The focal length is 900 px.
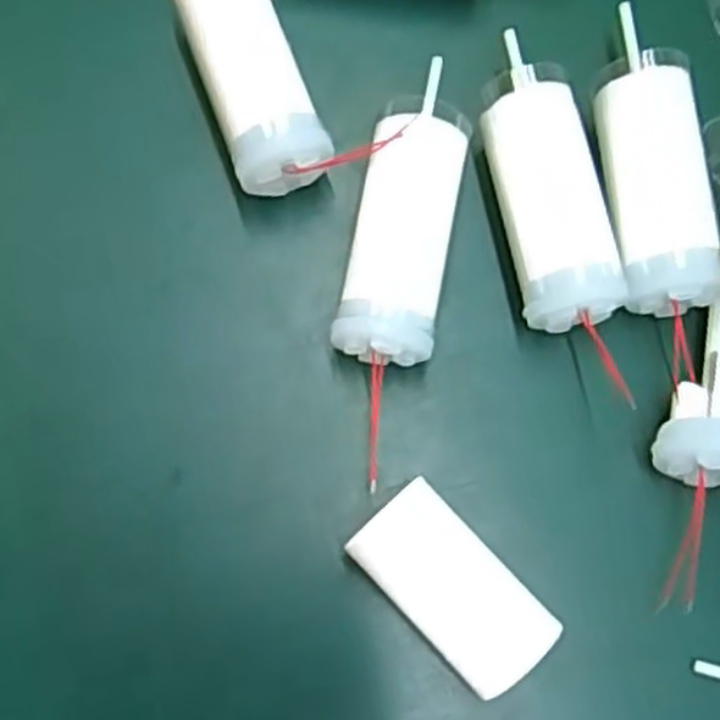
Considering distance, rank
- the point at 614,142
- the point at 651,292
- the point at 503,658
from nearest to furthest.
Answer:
the point at 503,658, the point at 651,292, the point at 614,142

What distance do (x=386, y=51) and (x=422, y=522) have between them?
0.117m

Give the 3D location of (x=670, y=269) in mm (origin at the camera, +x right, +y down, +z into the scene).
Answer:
(62, -18, 182)

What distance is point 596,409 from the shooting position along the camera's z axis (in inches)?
7.63

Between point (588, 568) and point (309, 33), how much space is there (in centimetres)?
14.0

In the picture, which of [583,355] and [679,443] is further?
[583,355]

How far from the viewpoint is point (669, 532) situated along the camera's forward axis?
0.185 metres

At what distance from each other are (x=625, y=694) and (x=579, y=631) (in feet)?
0.052

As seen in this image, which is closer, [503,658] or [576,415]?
[503,658]

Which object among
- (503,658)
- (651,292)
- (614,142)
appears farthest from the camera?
(614,142)

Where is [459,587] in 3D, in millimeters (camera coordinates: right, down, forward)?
(19, 43, 168)

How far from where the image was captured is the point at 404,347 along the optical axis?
0.179 meters

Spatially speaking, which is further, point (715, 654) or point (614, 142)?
point (614, 142)

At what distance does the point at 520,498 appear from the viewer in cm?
18.7

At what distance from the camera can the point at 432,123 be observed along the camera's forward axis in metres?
0.189

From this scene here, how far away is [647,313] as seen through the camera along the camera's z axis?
193 millimetres

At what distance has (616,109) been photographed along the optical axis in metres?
0.200

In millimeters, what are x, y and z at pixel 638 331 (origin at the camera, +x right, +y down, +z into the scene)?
(61, -6, 197)

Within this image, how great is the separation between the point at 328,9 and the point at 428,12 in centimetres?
2.4

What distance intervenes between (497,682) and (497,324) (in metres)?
0.076

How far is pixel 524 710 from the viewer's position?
17.6cm

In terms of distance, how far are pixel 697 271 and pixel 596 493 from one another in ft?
0.161

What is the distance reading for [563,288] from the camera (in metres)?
0.180
